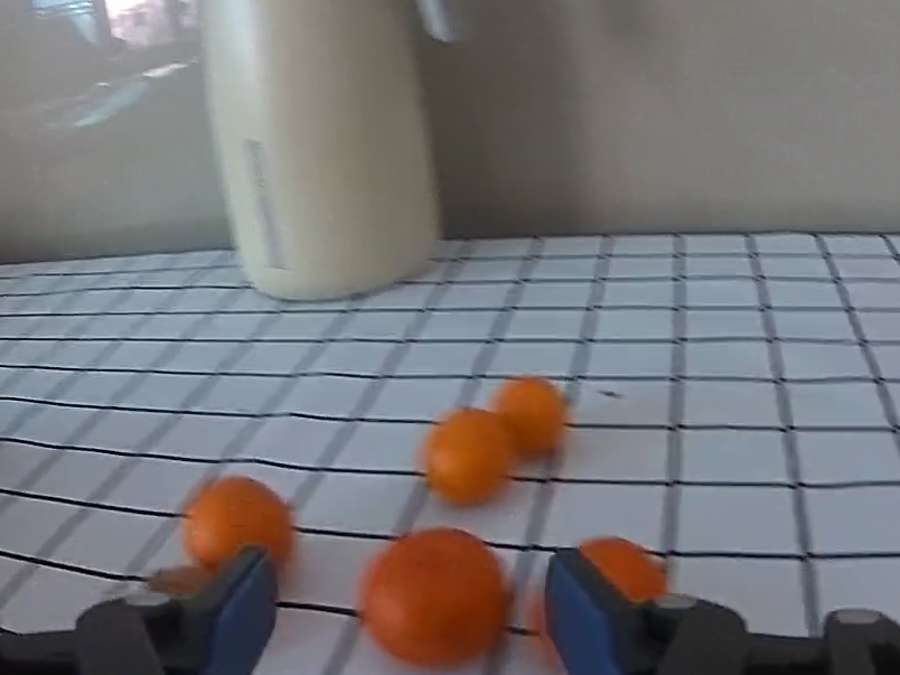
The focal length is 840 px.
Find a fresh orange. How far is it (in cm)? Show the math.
Position in the image: (236, 515)
Opposite edges: (182, 525), (292, 521)
Span in pixels = √((292 − 182)² + (525 − 521)²) = 110 px
True span ≈ 3.7 cm
Depth = focal length × true span / span in pixels = 840 × 3.7 / 110 = 28.3 cm
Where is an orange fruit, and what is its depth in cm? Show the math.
Position in the image: (434, 590)
Opposite edges: (359, 597), (508, 597)
Span in pixels = 508 − 359 = 149 px
True span ≈ 4.2 cm
Depth = focal length × true span / span in pixels = 840 × 4.2 / 149 = 23.7 cm
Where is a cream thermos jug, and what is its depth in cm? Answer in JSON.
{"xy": [317, 105], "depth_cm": 46.3}
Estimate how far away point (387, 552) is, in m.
0.239
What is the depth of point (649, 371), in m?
0.381
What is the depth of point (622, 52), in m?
0.524
